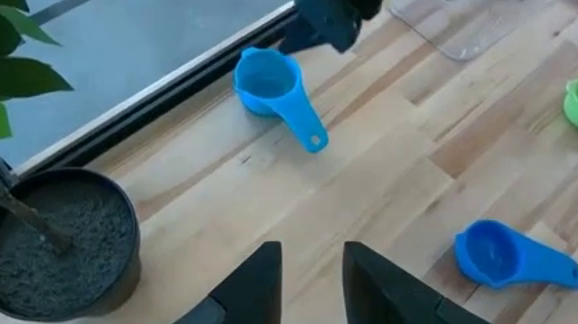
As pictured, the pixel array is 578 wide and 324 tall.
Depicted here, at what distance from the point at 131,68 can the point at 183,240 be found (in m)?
1.354

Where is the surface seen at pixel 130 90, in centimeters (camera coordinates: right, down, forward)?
(-57.3, -25.8, 155.5)

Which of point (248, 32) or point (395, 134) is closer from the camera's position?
point (395, 134)

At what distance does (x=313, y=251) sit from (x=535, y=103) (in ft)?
1.108

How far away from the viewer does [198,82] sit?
0.507 m

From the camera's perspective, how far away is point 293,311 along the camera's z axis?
394 mm

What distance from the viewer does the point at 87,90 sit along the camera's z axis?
155.1cm

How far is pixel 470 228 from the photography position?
40.7cm

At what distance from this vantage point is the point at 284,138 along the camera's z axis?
0.489m

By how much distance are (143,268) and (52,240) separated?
0.371 feet

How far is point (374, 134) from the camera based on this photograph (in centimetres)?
49.9

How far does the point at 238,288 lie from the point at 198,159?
0.404 m

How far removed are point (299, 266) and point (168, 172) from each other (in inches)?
6.72

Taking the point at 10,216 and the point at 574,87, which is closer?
the point at 10,216

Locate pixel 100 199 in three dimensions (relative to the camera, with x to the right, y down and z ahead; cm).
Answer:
(-15.4, 3.1, 34.7)

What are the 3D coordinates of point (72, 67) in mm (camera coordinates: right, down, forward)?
(-804, -351, 1598)

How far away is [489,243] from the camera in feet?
1.375

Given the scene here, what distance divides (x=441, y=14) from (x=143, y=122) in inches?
16.45

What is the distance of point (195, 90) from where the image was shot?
0.511 meters

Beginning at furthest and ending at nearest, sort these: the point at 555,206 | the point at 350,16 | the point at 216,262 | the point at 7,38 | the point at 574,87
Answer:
the point at 574,87
the point at 555,206
the point at 216,262
the point at 350,16
the point at 7,38

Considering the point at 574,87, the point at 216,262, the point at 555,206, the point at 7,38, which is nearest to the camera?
the point at 7,38

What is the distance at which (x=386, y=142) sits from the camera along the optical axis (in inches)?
19.47
